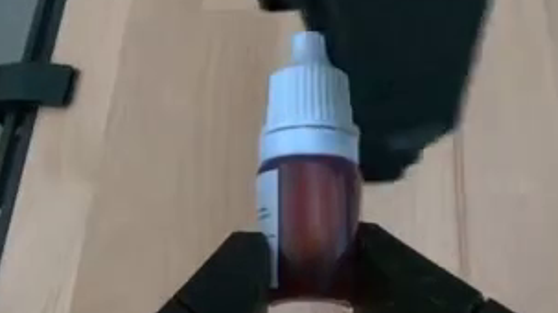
1. Quick check: width of the small red bottle? Use a full sentence.
A gripper closing on the small red bottle needs an opening of about 16 millimeters.
2. What's the distance between the small red bottle at pixel (x=310, y=179) and the white cap at pixel (x=310, y=129)? Use a full sentence.
Measured in 3D, the distance from the small red bottle at pixel (x=310, y=179) to the white cap at pixel (x=310, y=129) is 8 millimeters.
